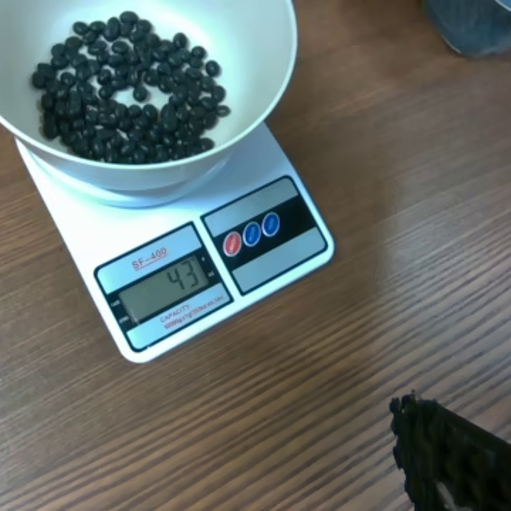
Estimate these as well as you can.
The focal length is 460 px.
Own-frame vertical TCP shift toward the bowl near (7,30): up
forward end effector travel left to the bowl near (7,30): 21 cm
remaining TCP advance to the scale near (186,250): 18 cm
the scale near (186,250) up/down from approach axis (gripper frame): 5 cm down
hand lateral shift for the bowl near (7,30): 10 cm left
